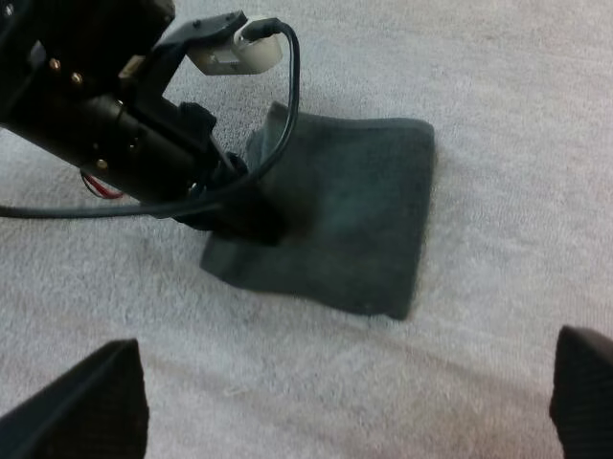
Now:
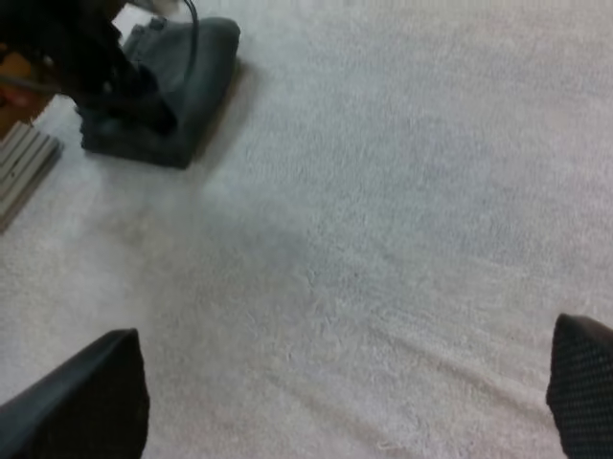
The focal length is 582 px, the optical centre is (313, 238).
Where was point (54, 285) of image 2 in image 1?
out of view
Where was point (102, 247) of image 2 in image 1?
out of view
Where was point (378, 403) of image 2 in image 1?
[224, 351]
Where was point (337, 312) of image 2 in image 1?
[175, 265]
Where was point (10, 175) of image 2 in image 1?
out of view
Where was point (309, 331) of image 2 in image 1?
[147, 288]
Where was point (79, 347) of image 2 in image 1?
out of view
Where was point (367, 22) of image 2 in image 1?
out of view
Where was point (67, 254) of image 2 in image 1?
out of view
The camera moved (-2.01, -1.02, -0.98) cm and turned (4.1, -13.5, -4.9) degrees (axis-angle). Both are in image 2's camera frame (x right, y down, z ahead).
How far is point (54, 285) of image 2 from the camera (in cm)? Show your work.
Match in image 1: out of view, so can't triangulate
Depth by eye ≈ 57.6 cm
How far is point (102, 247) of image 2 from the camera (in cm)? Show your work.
Match in image 1: out of view, so can't triangulate
Depth by eye ≈ 57.7 cm
